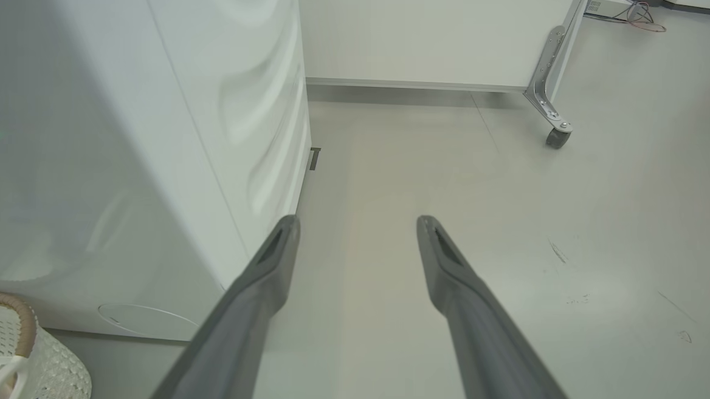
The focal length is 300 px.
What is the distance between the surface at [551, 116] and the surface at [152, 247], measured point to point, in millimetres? About 843 mm.
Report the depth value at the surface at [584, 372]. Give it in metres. I'd say 0.354 m.
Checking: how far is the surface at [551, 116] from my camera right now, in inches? Somewhere near 29.3 in.
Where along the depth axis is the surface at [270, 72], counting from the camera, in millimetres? That's 351 mm.
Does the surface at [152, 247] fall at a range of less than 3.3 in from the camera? no
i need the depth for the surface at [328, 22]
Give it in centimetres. Estimated at 71.4 cm.
